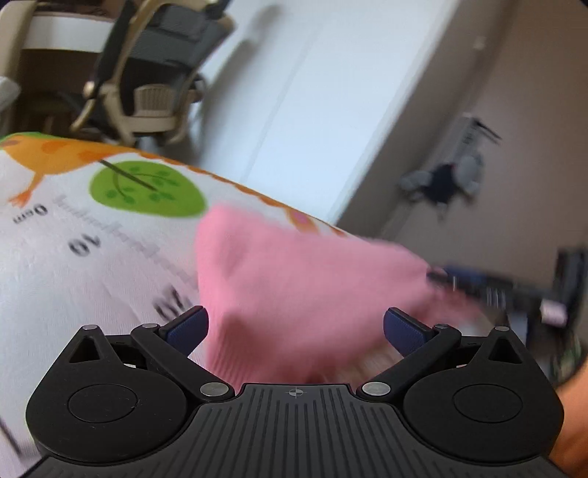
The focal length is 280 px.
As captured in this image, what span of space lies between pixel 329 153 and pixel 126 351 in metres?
0.780

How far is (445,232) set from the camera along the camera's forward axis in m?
1.061

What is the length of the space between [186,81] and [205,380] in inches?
45.92

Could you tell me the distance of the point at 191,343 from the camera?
0.110 meters

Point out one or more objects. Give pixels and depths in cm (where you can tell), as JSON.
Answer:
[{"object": "printed sheet", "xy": [91, 257], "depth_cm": 17.8}, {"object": "pink ribbed-knit garment", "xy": [294, 294]}]

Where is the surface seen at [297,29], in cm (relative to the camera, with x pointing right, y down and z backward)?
(1.0, -75.4, -76.2)

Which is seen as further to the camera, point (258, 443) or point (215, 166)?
point (215, 166)

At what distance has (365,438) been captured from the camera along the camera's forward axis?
0.045m

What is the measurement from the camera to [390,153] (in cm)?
76.6

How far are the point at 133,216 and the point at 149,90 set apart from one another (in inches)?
31.04

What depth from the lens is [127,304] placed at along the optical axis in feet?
0.544

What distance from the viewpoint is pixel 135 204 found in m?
0.267

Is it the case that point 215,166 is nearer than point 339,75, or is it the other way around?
point 339,75

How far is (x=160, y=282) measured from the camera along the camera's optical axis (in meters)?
0.198

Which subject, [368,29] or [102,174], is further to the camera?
[368,29]

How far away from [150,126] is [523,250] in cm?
154.3

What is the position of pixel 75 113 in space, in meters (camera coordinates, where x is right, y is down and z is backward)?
(-0.749, -0.441, -0.636)

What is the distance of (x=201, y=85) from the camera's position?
3.559 ft
